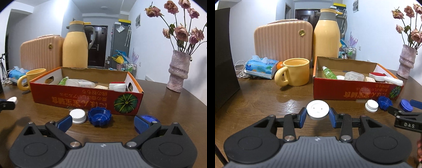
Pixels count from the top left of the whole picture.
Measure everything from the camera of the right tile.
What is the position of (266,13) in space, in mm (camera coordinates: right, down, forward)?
(-1418, -1990, 1772)

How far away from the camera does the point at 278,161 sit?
0.120ft

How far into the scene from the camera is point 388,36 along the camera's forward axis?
2.775 ft

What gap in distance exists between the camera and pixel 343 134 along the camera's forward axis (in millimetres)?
65

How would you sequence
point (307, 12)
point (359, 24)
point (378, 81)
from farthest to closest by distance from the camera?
point (307, 12) > point (359, 24) > point (378, 81)

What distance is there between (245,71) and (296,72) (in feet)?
0.814

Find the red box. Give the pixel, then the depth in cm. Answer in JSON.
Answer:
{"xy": [344, 90], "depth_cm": 25.6}

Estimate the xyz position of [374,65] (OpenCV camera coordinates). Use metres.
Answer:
(0.296, -0.110, 0.441)

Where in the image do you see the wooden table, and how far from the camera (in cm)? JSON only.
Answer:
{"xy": [257, 98], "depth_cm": 26.2}

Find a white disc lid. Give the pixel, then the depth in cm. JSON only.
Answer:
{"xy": [318, 109], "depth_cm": 15.1}

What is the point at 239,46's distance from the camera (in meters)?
2.161

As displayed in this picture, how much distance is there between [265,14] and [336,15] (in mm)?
2623

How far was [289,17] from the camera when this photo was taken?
309.8 centimetres

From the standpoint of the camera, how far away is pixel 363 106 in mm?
258

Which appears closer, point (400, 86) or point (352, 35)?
point (400, 86)

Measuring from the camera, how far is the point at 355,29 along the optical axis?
1.827 metres

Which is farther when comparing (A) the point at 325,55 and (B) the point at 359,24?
(B) the point at 359,24

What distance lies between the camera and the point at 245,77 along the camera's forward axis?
372 millimetres

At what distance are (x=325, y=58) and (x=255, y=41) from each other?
368 millimetres

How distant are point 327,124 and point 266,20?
114.34 inches
